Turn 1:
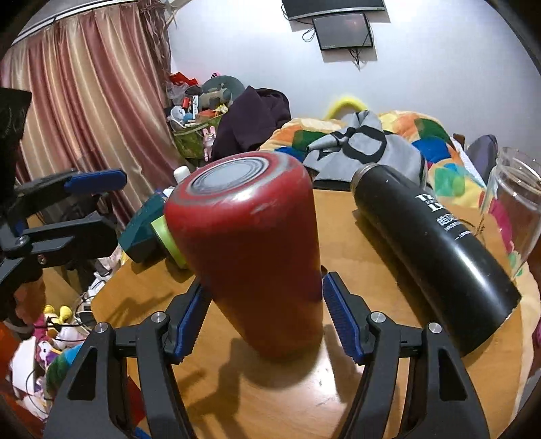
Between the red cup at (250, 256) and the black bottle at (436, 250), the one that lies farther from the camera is the black bottle.
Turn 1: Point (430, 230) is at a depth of 12 cm.
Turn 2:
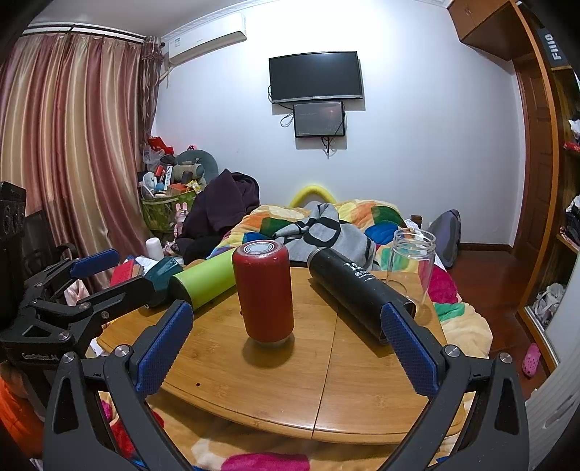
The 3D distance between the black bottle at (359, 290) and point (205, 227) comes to 100 cm.
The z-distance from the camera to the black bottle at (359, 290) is 28 cm.
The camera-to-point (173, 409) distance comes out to 19 cm.
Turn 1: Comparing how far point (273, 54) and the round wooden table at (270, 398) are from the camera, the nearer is the round wooden table at (270, 398).
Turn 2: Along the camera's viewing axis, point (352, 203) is 114 cm out.
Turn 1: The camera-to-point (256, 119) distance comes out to 88 cm.
